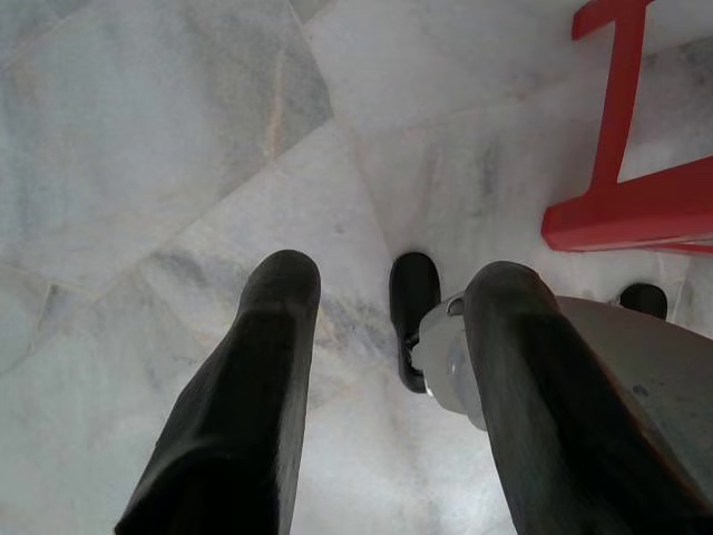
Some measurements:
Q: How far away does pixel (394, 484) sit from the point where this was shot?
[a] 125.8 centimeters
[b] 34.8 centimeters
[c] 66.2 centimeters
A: c
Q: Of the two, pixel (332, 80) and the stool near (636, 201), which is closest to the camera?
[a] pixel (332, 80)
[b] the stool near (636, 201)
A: b
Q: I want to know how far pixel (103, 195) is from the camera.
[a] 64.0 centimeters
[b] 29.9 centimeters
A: a
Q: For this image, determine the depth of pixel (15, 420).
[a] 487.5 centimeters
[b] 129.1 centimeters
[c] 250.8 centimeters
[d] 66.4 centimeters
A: d
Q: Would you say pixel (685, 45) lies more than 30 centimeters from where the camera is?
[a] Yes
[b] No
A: a
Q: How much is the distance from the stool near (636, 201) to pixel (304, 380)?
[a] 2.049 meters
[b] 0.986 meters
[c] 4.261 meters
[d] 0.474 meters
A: d
